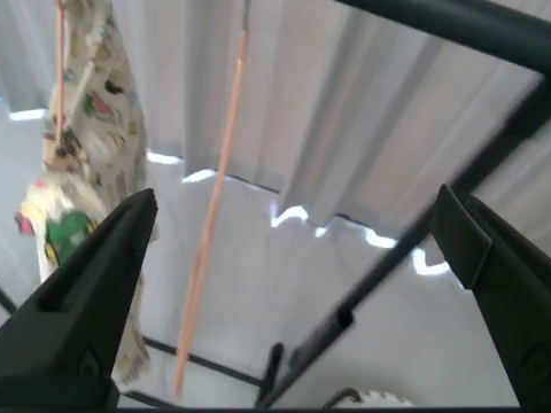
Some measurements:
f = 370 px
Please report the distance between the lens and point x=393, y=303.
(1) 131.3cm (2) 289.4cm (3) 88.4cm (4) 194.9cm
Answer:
1
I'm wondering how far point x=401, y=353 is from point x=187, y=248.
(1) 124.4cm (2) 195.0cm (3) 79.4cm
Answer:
3
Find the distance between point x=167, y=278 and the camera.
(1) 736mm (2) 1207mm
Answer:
2
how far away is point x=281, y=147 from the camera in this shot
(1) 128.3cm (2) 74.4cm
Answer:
1
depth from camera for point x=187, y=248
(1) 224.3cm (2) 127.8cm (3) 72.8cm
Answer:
2
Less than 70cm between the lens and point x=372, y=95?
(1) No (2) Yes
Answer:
1
